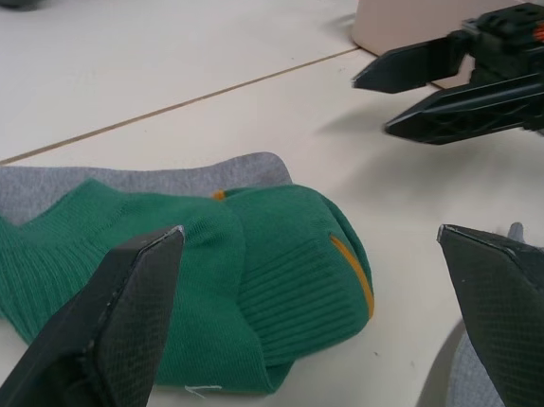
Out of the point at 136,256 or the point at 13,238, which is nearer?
the point at 136,256

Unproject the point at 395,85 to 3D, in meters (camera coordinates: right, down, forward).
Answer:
(0.085, -0.081, 0.254)

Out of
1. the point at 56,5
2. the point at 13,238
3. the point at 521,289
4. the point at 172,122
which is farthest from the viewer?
the point at 56,5

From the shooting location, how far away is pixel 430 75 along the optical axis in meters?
0.250

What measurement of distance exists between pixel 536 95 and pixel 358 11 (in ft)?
0.789

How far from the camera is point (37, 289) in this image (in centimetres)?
12.4

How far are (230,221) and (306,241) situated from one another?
0.113 feet

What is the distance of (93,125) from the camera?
243 millimetres

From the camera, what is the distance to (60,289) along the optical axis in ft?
0.413

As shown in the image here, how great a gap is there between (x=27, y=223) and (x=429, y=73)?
0.813ft

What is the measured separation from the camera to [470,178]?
284 millimetres

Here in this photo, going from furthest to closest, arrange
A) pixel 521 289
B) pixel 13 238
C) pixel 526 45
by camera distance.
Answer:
pixel 526 45, pixel 13 238, pixel 521 289

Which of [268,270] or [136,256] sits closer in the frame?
[136,256]

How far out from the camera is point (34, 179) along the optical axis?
187 mm

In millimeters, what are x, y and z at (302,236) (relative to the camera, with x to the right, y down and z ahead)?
(14, 15, 166)

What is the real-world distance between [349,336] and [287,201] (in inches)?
2.64

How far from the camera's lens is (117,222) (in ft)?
0.531

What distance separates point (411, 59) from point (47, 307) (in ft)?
0.792

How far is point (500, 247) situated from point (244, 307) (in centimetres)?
10.3

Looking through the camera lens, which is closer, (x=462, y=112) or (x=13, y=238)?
(x=13, y=238)

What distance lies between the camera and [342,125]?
0.986 ft

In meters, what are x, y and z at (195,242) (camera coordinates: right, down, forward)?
(-0.032, 0.016, 0.157)

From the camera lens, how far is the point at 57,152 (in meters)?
0.219
